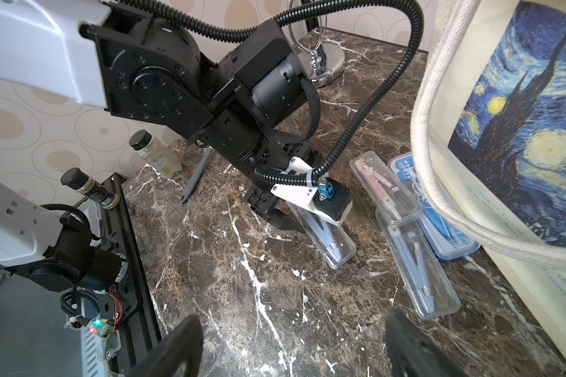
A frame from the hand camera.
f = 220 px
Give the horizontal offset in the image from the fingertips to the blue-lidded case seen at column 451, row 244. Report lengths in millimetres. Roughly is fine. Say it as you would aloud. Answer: right: one hundred ninety-two millimetres
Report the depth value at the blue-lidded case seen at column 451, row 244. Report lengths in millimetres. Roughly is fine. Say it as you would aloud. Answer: two hundred seventy-one millimetres
